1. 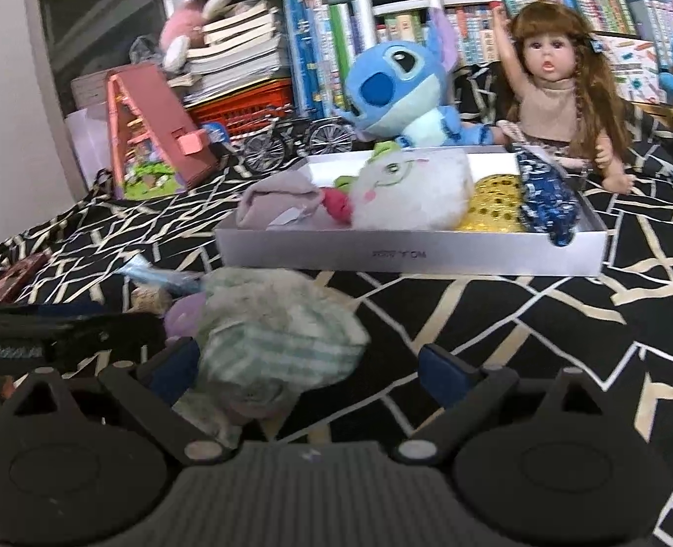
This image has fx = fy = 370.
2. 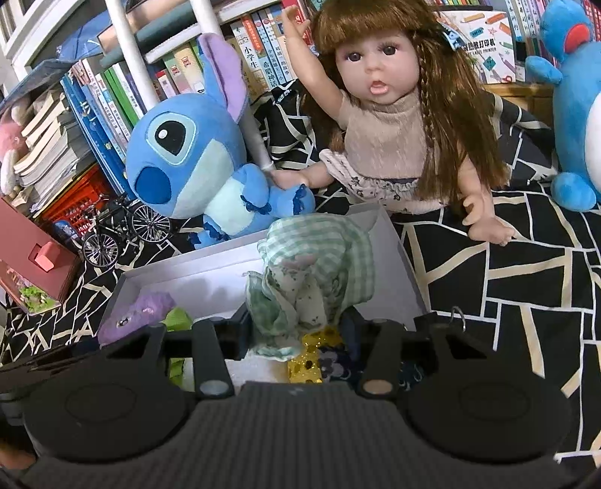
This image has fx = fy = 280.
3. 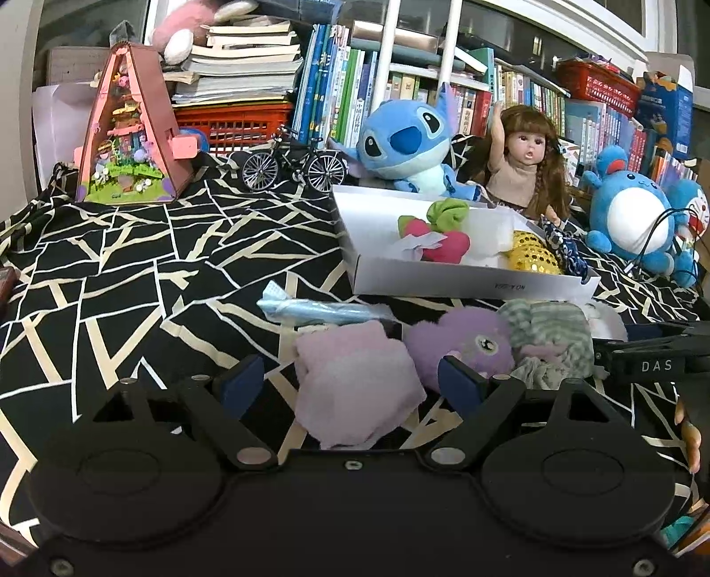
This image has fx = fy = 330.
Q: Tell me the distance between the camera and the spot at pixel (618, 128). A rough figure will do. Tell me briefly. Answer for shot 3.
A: 0.56 m.
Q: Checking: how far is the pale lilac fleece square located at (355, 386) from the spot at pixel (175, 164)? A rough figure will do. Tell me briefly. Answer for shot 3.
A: approx 0.45 m
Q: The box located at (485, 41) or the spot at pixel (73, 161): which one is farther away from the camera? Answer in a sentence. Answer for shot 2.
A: The spot at pixel (73, 161) is further.
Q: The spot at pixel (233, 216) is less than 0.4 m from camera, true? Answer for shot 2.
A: Yes.
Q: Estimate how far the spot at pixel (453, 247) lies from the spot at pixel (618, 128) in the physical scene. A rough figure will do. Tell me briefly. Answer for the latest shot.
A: Estimated: 0.71 m.
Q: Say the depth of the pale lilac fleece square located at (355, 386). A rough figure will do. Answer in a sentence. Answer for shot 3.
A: It's about 0.14 m away.
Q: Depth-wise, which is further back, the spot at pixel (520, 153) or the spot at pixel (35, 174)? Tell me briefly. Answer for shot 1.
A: The spot at pixel (35, 174), by depth.
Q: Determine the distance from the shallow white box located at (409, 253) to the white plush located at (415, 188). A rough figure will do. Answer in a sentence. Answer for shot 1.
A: I get 0.04 m.
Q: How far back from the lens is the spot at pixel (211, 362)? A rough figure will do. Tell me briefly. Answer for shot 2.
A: About 0.07 m from the camera.
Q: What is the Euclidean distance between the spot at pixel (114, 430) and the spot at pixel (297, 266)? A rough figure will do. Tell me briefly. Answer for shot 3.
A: Around 0.26 m, point to point.
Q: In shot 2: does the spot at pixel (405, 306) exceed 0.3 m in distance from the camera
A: No.
